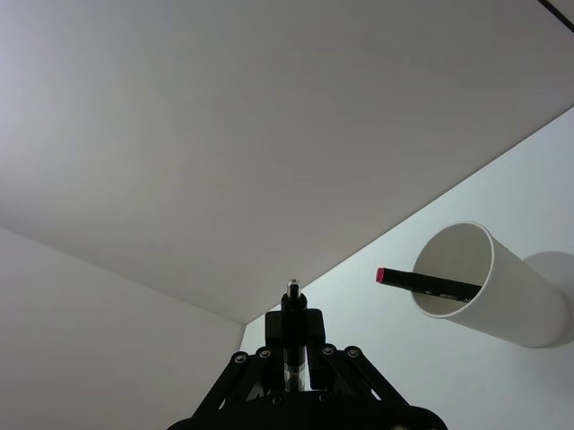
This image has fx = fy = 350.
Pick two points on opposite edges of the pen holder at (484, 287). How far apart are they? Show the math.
Real span ≈ 7.3 cm
Edges: (481, 331), (508, 249)
Span in the image = √((508 - 481)² + (331 - 249)²) = 86 px
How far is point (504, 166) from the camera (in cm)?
44.2
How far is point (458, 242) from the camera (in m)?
0.322
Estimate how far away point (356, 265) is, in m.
0.656
